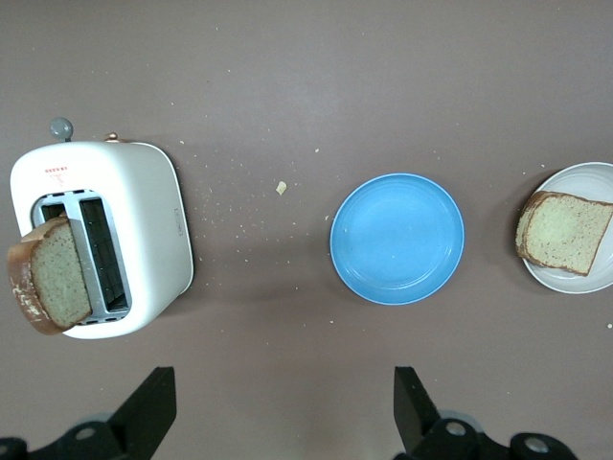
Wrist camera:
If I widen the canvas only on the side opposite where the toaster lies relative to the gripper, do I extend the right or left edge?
Right.
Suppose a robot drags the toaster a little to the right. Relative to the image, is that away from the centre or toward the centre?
Toward the centre.
